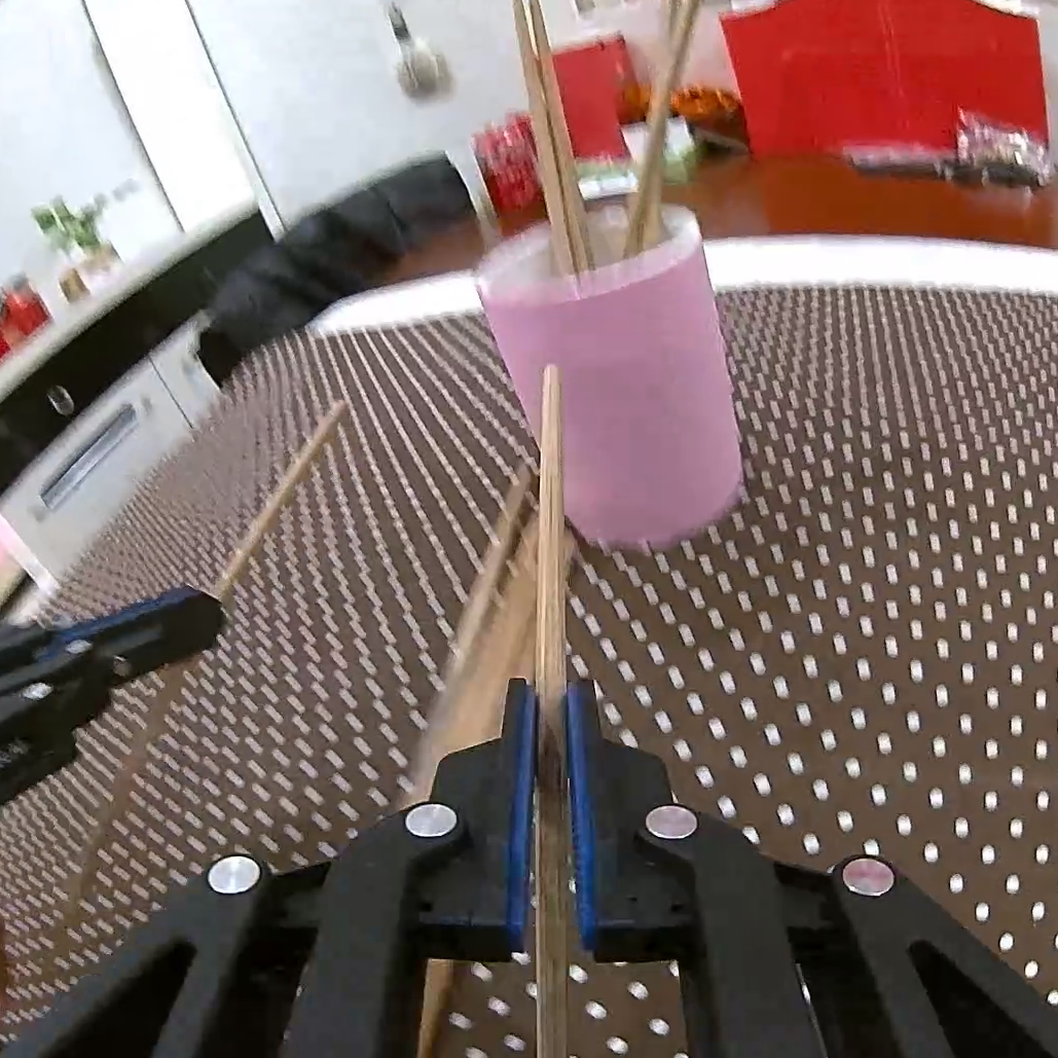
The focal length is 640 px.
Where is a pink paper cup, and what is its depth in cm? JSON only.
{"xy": [629, 335], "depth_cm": 18.6}
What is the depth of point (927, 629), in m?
0.175
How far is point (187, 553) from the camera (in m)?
0.345
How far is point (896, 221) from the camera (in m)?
0.424
